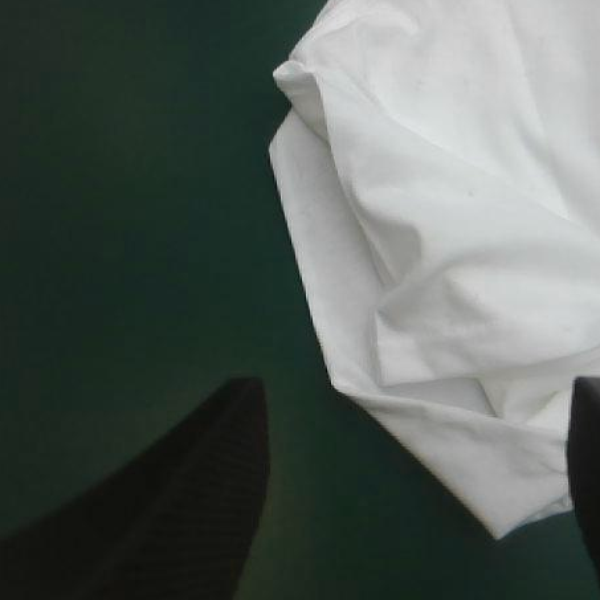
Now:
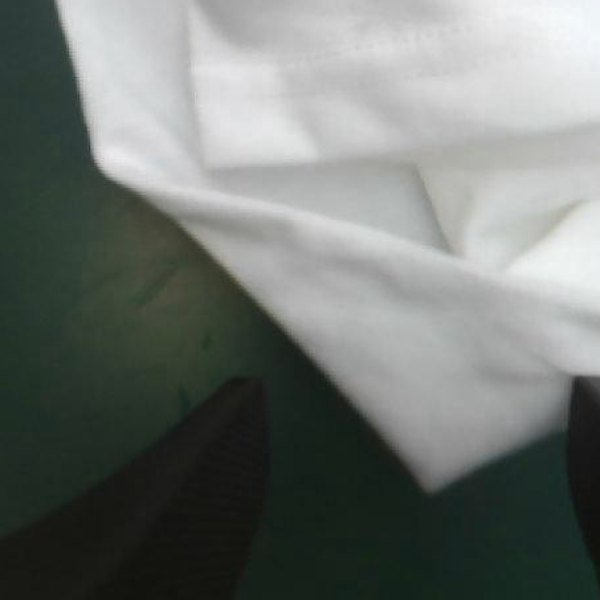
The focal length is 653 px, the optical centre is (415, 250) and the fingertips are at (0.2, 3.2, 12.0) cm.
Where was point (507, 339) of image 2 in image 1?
[527, 456]
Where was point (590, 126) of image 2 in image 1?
[552, 360]
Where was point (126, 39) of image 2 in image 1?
[342, 329]
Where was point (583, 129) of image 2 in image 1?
[548, 361]
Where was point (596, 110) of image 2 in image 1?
[552, 354]
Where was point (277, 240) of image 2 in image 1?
[417, 416]
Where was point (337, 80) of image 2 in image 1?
[441, 344]
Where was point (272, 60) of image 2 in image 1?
[412, 337]
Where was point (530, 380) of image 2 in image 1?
[540, 475]
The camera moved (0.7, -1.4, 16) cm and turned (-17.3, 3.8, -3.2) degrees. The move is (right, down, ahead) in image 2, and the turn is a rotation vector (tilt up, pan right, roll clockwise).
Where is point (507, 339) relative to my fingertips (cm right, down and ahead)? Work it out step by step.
Match in image 1: (527, 456)
Lens distortion: too large to triangulate
Depth by eye ≈ 12.2 cm
Right of the camera = (x - centre x) * depth / focal length = (507 - 415) * 12.2 / 653 = 1.7 cm
Down from the camera = (y - centre y) * depth / focal length = (339 - 250) * 12.2 / 653 = 1.7 cm
Offset = (right, down, depth) - fingertips = (1.7, 1.7, 12.2) - (0.2, 3.2, 12.0) = (1.5, -1.5, 0.2) cm
Is that point where the fingertips would close? maybe
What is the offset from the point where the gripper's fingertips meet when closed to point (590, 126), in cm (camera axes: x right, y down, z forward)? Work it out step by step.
Match in image 1: (552, 360)
Lens distortion: small
With the camera's turn undone = (552, 360) rotated by (17.3, -3.8, 3.2) degrees = (506, 167)
Shift in x = 506 - 590 = -84 px
Pixels from centre = 506 - 415 = 91 px
Depth = (focal length * move right - pixels from centre * move ahead) / shift = (653 * 0.7 - 91 * 16) / (-84) = (457.1 - 1456) / (-84) = -998.9 / (-84) = 11.9 cm
Right of the camera = (x - centre x) * depth / focal length = (590 - 415) * 11.9 / 653 = 3.2 cm
Down from the camera = (y - centre y) * depth / focal length = (126 - 250) * 11.9 / 653 = -2.3 cm
Offset = (right, down, depth) - fingertips = (3.2, -2.3, 11.9) - (0.2, 3.2, 12.0) = (3.0, -5.5, -0.1) cm
Is that point where the fingertips would close? no
